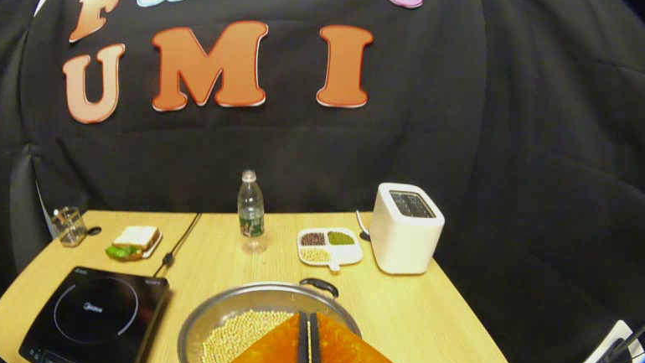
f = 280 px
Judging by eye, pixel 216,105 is seven hundred twenty-one millimetres from the camera.
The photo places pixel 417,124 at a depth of eight hundred twenty-one millimetres.
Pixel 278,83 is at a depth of seven hundred thirty-one millimetres.
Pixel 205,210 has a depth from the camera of eight hundred forty-four millimetres.
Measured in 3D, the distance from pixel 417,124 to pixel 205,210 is seven hundred seventy-three millimetres.
